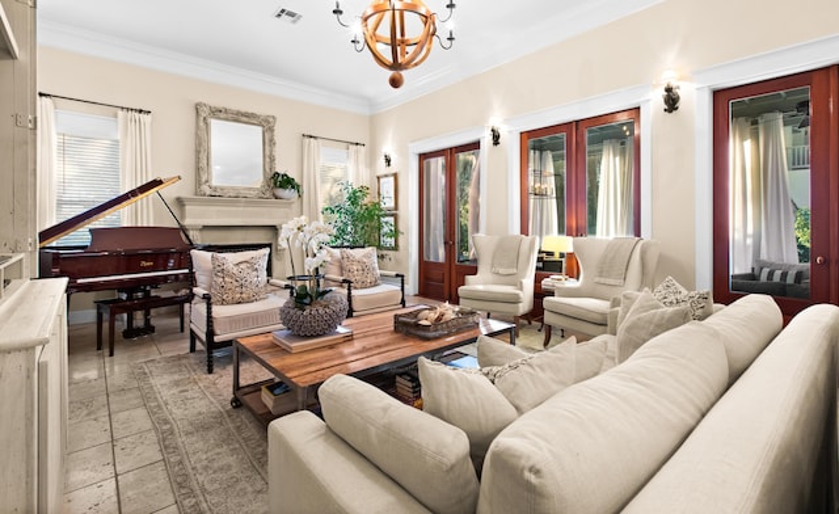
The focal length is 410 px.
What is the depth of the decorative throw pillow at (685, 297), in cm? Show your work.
Endpoints: (657, 285), (713, 311)
True size ≈ 28.4 cm
Apparent size = √((713 − 657)² + (311 − 285)²) = 62 px
Distance = focal length × true size ÷ apparent size = 410 × 28.4 ÷ 62 = 187.8 cm
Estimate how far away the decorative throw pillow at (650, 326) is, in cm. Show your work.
Endpoints: (616, 353), (691, 308)
True size ≈ 33.5 cm
Apparent size = √((691 − 616)² + (353 − 308)²) = 87 px
Distance = focal length × true size ÷ apparent size = 410 × 33.5 ÷ 87 = 157.9 cm
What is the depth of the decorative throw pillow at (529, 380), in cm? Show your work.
Endpoints: (481, 372), (576, 340)
True size ≈ 25.2 cm
Apparent size = √((576 − 481)² + (372 − 340)²) = 100 px
Distance = focal length × true size ÷ apparent size = 410 × 25.2 ÷ 100 = 103.3 cm
